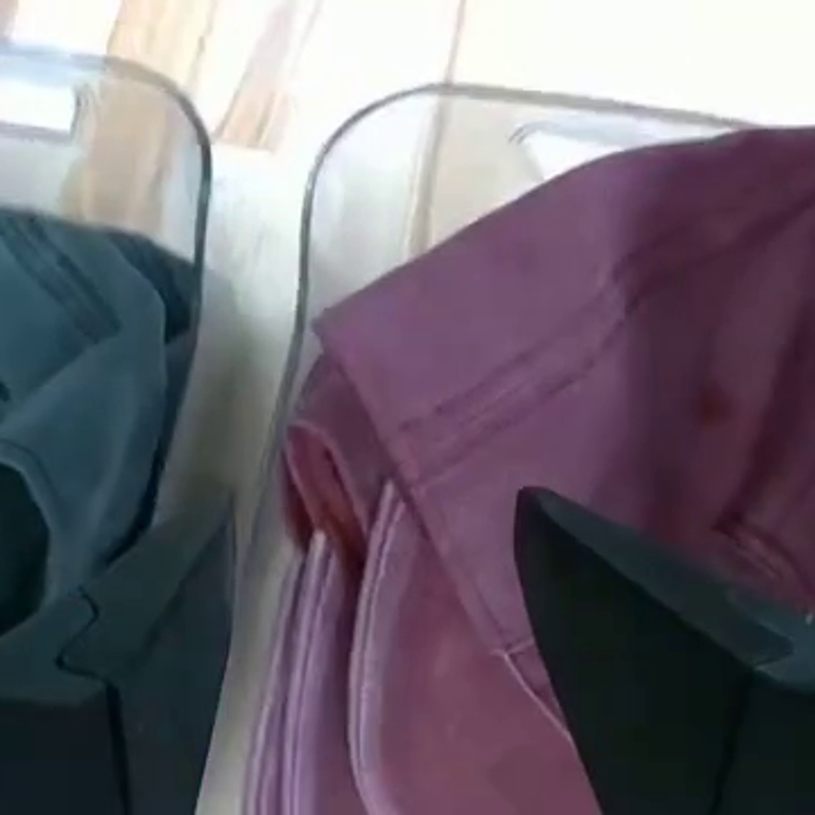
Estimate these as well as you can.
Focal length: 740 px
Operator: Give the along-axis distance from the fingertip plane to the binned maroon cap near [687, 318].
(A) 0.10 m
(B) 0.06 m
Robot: B
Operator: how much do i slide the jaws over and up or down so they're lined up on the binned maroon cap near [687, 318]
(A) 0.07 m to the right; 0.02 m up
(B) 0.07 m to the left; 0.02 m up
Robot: A
